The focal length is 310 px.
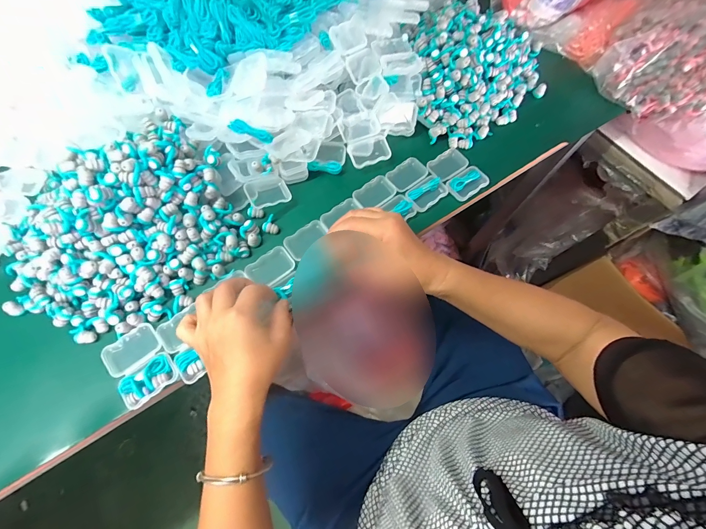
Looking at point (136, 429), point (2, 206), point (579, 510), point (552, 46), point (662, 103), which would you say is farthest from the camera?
point (136, 429)

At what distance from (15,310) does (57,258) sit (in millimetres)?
85

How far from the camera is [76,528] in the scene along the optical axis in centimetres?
92.6

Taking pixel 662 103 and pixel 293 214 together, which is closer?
pixel 293 214

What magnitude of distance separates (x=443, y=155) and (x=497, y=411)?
0.355m

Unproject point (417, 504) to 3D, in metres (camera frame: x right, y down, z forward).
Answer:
(0.063, 0.234, 0.307)

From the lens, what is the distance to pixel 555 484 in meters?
0.244

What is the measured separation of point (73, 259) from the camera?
0.337m

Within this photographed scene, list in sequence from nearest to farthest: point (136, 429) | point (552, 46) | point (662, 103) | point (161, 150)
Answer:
point (161, 150), point (662, 103), point (552, 46), point (136, 429)

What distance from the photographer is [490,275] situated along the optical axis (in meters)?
0.337

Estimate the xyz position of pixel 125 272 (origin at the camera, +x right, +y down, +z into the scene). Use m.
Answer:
(-0.256, 0.008, 0.353)

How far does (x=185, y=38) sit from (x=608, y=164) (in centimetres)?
72.6

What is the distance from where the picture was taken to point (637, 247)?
69.8 centimetres

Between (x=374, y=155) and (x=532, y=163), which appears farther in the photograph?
(x=532, y=163)

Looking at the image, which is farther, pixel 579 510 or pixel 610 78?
pixel 610 78

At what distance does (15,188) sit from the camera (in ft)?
1.333

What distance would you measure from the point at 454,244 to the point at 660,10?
705 millimetres

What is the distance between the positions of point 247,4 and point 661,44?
61.5 cm

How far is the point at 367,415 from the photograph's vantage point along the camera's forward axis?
0.523 m

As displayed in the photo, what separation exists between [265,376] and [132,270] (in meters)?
0.206

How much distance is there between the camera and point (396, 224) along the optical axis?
298 millimetres

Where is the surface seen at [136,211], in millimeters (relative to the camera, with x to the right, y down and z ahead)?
(-237, -58, 344)

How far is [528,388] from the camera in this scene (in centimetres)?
47.9
